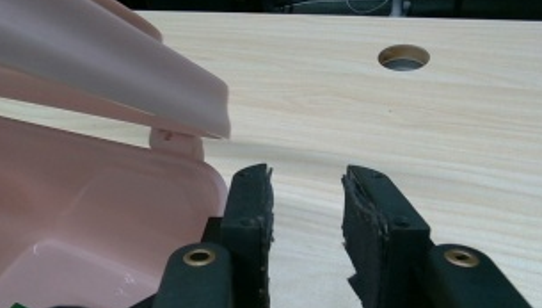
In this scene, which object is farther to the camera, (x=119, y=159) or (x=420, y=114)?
(x=420, y=114)

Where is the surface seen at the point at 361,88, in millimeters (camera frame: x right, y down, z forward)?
(85, -62, 366)

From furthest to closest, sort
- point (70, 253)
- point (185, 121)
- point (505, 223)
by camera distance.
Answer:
point (70, 253)
point (505, 223)
point (185, 121)

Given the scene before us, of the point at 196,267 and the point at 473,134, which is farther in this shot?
the point at 473,134

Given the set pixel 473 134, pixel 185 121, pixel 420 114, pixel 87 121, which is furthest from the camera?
pixel 87 121

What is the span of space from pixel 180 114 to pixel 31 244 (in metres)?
0.22

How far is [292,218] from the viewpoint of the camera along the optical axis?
0.27m

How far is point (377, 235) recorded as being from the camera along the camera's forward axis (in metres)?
0.08

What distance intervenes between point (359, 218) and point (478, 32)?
391 millimetres

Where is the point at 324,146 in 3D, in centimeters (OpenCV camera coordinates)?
(4.4, -0.6, 31.8)

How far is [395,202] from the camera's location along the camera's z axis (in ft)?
0.28

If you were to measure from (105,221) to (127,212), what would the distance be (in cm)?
3.2

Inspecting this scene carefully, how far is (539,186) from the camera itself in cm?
25.7

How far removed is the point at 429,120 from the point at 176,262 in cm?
29.6

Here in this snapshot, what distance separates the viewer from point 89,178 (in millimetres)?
200

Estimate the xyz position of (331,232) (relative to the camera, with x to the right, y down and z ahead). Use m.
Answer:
(0.041, 0.053, 0.258)

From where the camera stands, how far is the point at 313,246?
25.3cm

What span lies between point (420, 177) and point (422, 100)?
9.0cm

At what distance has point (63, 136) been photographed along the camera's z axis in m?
0.18

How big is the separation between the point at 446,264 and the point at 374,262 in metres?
0.02

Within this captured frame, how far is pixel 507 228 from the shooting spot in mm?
238

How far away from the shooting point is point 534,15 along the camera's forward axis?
154.8cm
